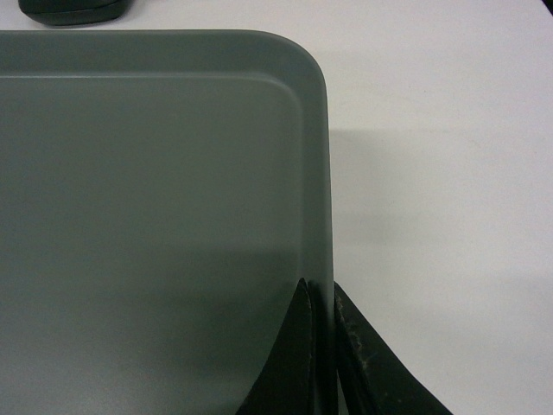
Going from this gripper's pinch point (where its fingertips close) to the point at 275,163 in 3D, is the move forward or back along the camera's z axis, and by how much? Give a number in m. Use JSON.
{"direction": "forward", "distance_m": 0.029}

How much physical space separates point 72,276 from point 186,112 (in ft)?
0.245

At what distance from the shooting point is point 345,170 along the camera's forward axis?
217mm

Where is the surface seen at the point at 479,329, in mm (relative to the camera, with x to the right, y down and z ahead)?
(93, 55, 161)

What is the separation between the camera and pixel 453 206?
199 millimetres

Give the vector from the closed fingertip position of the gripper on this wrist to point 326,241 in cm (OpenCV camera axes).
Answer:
(0.4, -1.5, -0.2)

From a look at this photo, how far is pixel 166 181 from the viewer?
4.98 inches

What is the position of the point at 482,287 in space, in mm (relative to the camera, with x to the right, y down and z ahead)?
(101, 38, 172)

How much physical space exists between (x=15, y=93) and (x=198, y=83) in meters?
0.082

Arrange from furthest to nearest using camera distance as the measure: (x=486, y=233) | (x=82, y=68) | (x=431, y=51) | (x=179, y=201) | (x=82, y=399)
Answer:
(x=431, y=51) → (x=486, y=233) → (x=82, y=68) → (x=179, y=201) → (x=82, y=399)

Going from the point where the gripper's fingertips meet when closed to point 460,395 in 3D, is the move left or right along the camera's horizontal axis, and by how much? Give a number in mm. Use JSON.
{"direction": "right", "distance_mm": 68}

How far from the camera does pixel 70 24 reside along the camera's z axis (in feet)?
1.037

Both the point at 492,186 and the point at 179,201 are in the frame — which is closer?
the point at 179,201

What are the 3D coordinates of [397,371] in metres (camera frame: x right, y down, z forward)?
(0.023, 0.032, 0.068)

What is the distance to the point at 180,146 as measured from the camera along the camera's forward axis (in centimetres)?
13.4

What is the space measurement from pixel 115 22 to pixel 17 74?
0.632 ft

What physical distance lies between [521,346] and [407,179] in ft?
0.340

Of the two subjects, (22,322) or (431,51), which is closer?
(22,322)

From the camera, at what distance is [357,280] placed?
0.177 metres

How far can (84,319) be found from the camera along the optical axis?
0.101m

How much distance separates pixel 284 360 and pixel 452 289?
0.134 metres

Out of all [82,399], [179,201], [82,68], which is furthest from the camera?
[82,68]

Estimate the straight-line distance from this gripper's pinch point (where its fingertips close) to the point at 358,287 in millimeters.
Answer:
81

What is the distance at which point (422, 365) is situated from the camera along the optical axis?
0.506ft

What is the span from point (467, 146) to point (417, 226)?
7.2cm

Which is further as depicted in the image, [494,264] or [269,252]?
[494,264]

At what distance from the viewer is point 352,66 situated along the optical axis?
0.892 ft
